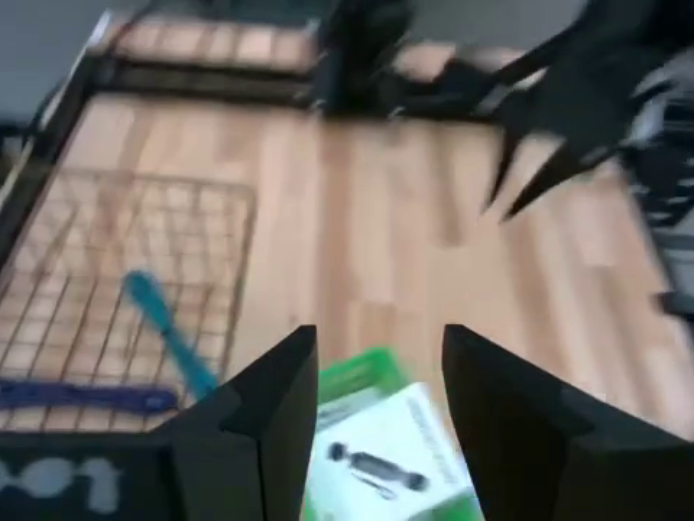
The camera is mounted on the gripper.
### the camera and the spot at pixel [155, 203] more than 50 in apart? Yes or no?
No.

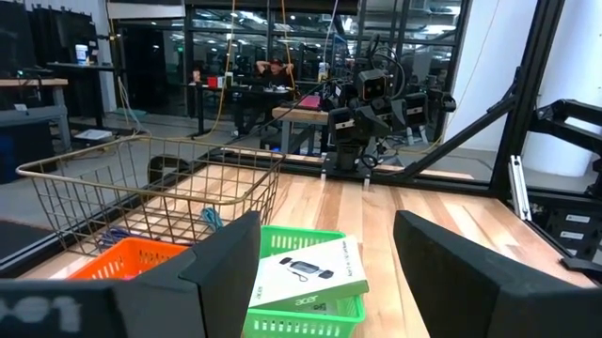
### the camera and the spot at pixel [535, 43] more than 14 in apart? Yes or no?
Yes.

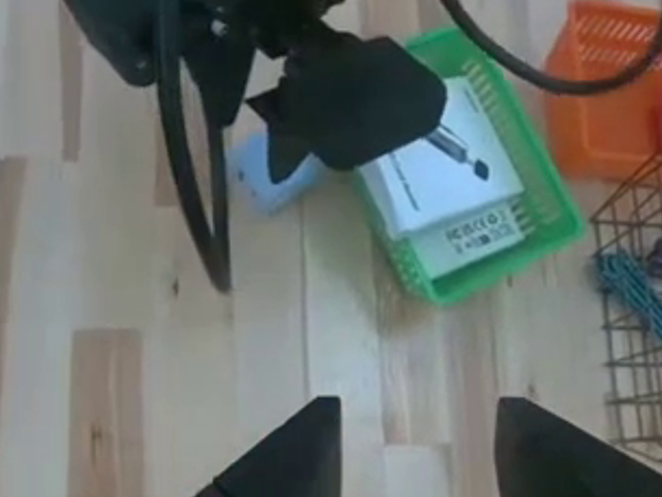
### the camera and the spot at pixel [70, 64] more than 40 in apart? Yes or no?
No.

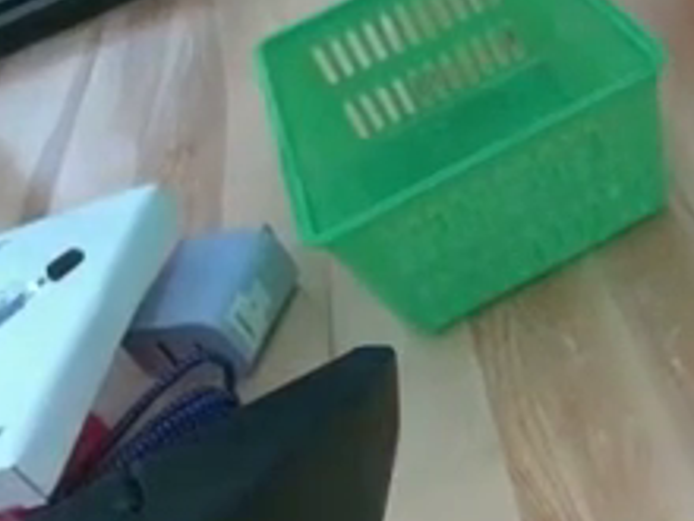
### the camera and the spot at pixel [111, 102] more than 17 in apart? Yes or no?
Yes.

